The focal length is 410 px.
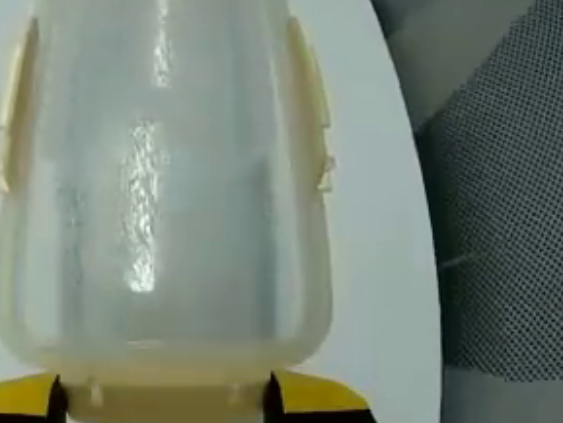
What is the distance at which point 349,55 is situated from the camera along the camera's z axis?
10.89 inches

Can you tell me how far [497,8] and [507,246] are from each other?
15.9 cm

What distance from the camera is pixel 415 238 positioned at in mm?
245

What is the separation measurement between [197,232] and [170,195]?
21 mm

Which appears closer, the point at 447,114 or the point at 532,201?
the point at 532,201

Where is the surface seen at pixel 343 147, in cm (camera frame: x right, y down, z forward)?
(3.9, -3.9, 25.1)

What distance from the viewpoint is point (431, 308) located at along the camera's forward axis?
235mm

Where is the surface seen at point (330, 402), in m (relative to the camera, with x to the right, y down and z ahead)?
(0.014, 0.047, 0.096)

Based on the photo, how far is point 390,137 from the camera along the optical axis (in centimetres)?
26.3

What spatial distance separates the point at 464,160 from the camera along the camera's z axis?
27.6 cm

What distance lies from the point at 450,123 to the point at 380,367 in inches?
6.98

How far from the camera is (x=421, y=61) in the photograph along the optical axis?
0.303 meters

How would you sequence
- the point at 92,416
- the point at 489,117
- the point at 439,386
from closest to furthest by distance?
1. the point at 92,416
2. the point at 439,386
3. the point at 489,117

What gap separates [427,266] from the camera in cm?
24.2

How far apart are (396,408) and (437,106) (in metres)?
0.211

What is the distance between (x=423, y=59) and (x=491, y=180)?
0.111 meters

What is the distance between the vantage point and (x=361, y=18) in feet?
0.961

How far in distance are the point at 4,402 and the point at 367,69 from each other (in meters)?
0.279

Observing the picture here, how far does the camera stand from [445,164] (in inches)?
11.49

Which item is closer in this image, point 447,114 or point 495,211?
point 495,211

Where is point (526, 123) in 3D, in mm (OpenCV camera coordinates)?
(166, -52, 233)

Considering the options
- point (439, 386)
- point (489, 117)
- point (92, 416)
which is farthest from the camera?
point (489, 117)
